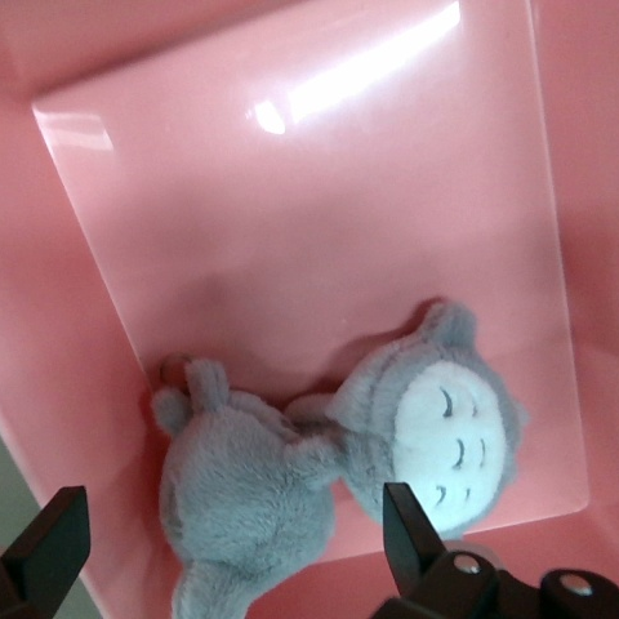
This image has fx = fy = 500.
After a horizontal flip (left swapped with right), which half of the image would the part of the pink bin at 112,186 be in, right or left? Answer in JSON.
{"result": "right"}
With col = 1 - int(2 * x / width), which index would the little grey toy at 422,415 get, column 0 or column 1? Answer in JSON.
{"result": "column 0"}
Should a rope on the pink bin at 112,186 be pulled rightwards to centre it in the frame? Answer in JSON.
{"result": "yes"}
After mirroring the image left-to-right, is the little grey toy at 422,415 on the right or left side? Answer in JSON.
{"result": "left"}
